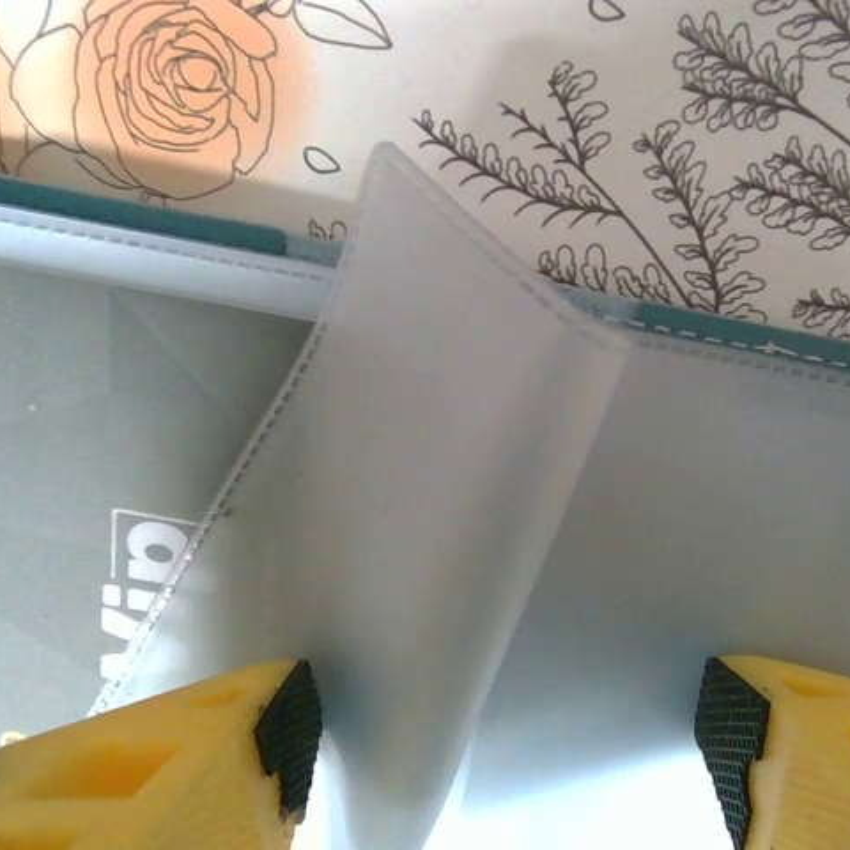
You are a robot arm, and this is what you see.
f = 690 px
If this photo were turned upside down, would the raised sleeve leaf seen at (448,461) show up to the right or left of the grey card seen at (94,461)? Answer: Left
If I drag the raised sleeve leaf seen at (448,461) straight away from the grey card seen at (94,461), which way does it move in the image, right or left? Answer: Right
